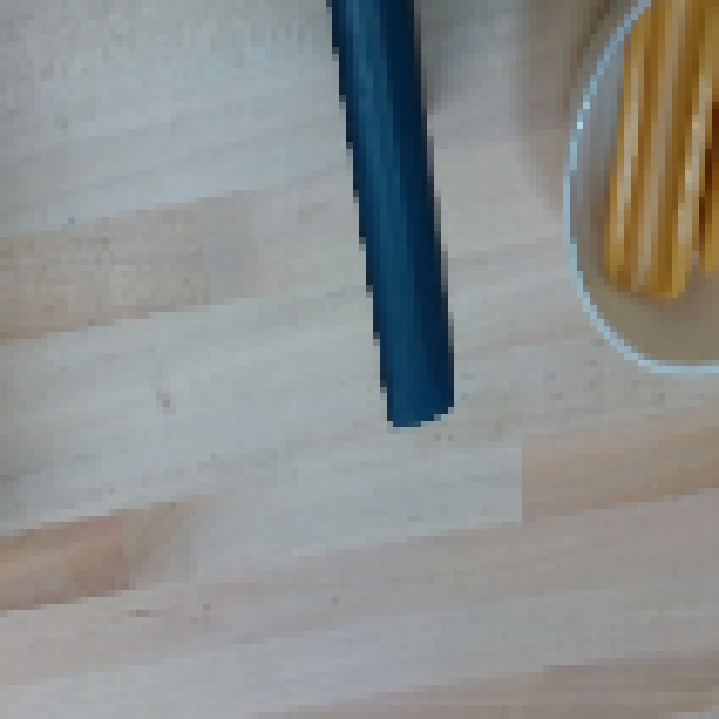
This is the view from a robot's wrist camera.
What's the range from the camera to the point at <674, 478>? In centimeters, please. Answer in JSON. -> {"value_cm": 40.6}
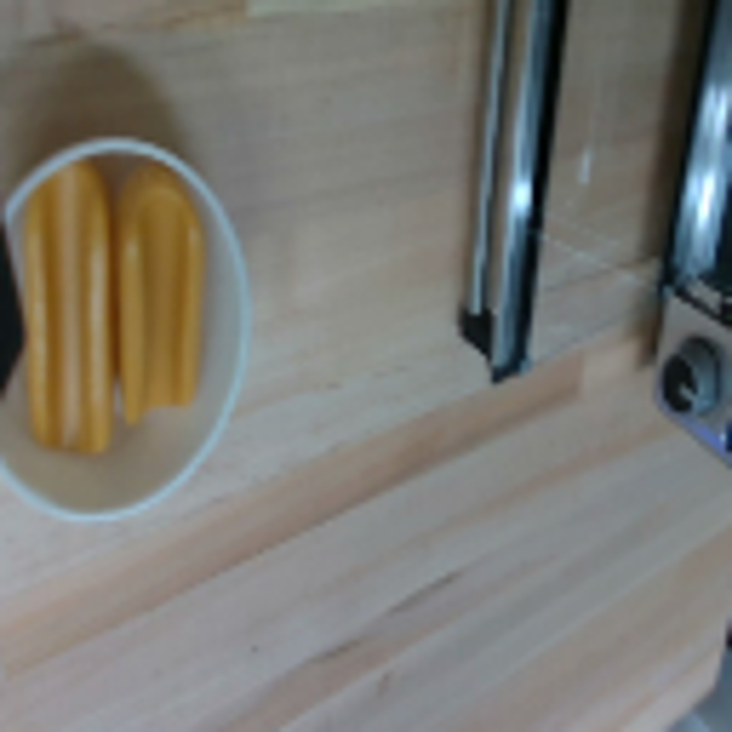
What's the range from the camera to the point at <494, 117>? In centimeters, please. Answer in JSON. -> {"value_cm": 38.8}
